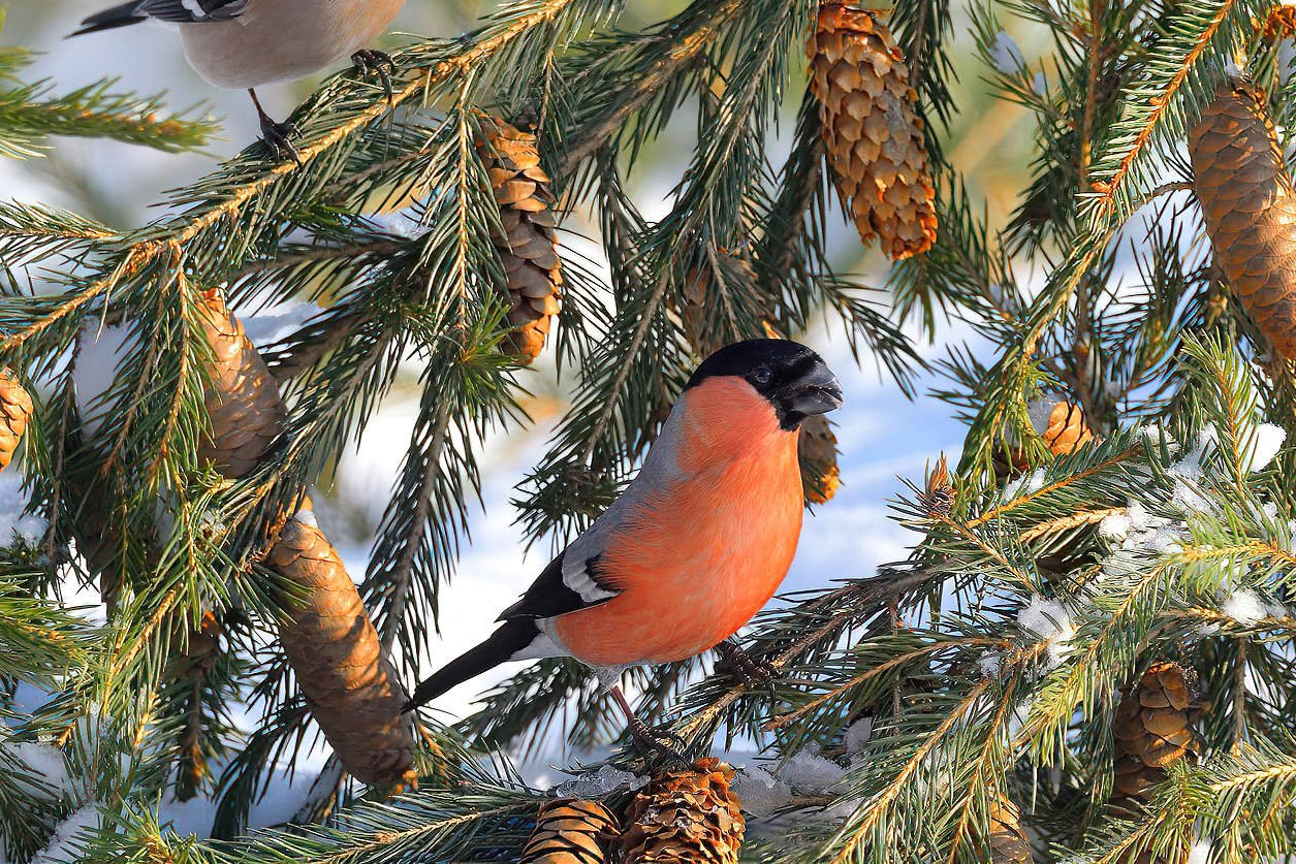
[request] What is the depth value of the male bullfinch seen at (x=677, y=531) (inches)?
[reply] about 20.7 in
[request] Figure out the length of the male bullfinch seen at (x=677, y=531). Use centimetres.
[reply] about 14.2 cm
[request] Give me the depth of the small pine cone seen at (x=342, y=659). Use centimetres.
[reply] about 51.8 cm
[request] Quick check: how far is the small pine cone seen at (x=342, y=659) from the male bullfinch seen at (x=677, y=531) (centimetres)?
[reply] about 9.5 cm
